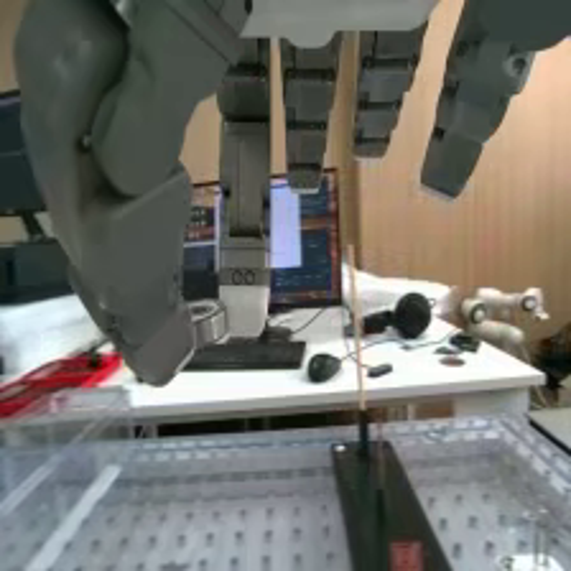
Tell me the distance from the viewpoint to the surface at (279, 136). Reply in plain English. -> From the viewpoint of this photo, the surface at (279, 136) is 264.8 cm away.
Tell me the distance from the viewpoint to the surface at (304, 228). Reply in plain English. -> From the viewpoint of this photo, the surface at (304, 228) is 106.8 cm away.
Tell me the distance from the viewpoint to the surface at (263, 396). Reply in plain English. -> From the viewpoint of this photo, the surface at (263, 396) is 72.8 cm away.
